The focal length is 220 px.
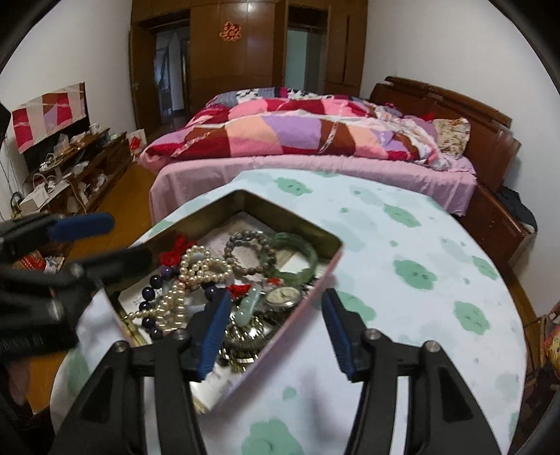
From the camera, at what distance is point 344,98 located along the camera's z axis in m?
1.779

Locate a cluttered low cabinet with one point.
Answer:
(70,165)

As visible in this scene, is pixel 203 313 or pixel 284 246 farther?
pixel 284 246

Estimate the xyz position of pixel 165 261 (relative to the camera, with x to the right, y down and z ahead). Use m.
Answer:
(-0.101, 0.021, 0.181)

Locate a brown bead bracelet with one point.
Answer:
(245, 252)

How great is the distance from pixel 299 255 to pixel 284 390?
0.145m

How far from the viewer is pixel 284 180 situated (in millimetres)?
359

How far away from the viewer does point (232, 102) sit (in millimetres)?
1356

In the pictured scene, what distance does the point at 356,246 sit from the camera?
259mm

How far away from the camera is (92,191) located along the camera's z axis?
1.261 metres

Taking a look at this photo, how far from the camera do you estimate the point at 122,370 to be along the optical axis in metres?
0.053

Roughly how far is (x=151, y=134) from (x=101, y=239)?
2.682 m

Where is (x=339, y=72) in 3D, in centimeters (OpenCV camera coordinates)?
(99.3, -249.3, 239.3)

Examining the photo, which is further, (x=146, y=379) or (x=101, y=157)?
(x=101, y=157)

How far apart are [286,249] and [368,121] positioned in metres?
1.159

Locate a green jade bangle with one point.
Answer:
(294, 252)

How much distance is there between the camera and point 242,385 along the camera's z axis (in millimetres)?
139

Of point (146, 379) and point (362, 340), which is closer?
point (362, 340)

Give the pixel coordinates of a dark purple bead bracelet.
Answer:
(151, 291)

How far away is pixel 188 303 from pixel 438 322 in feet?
0.861

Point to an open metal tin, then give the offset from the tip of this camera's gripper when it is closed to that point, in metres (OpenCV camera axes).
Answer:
[217,205], offset (-0.066, -0.076, 0.112)

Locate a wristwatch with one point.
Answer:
[284,296]

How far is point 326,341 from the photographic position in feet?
0.560
